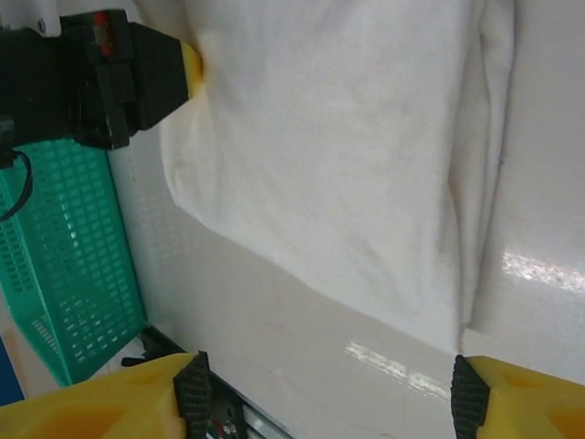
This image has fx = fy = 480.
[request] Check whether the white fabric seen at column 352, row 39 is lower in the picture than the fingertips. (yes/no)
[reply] no
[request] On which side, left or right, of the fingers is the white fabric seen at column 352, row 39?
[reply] right
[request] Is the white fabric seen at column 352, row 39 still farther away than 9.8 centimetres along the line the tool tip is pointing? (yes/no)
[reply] yes
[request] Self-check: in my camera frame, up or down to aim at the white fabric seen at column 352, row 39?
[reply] up
